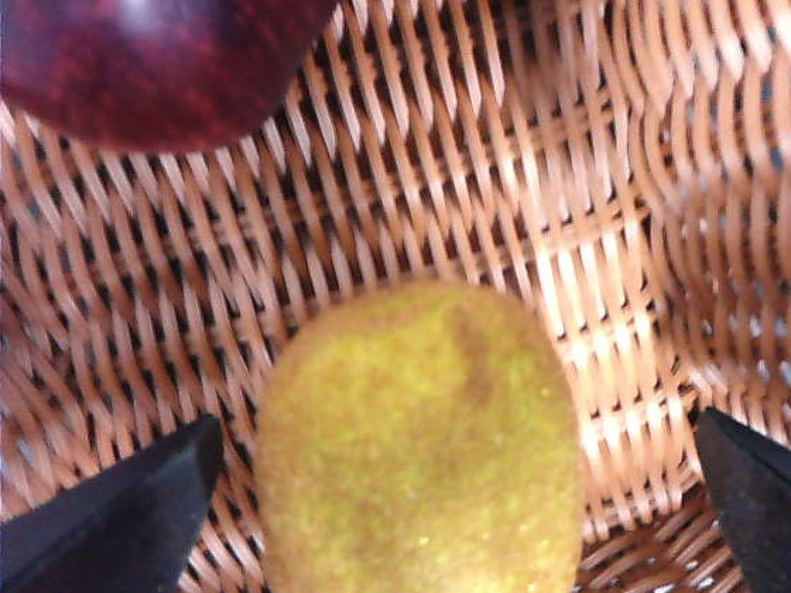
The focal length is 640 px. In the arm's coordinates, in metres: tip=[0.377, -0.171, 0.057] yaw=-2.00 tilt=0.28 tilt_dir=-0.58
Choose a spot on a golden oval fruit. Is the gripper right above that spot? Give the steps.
Golden oval fruit: pixel (421, 455)
Spot straight below the gripper: (467, 428)
Error right in the image ≈ -0.008 m
Error up in the image ≈ 0.004 m
Image right, in the arm's axes = (cos(yaw), sin(yaw)) = (cos(-2.00), sin(-2.00)) = (-0.416, -0.909)
Image up, in the arm's axes = (-sin(yaw), cos(yaw)) = (0.909, -0.416)
Move = error right × image right + error up × image up = -0.008 × (-0.416, -0.909) + 0.004 × (0.909, -0.416) = (0.007, 0.006) m
Goal = tip + move = (0.377, -0.171) + (0.007, 0.006) = (0.384, -0.165) m
Distance to move = √(0.007² + 0.006²) = 0.009 m
Lined up (within 0.02 m)? 0.009 < 0.02, so yes
